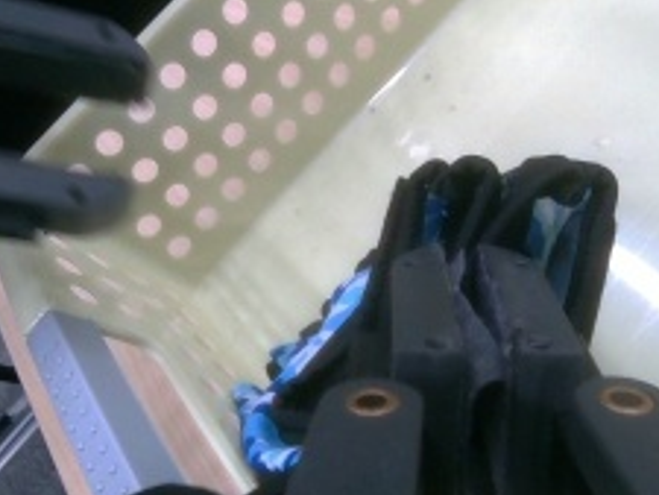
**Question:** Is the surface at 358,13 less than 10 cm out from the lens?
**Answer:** no

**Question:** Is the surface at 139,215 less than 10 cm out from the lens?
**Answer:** no

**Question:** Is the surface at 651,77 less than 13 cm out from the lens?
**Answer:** no

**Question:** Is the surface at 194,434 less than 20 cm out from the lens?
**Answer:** yes

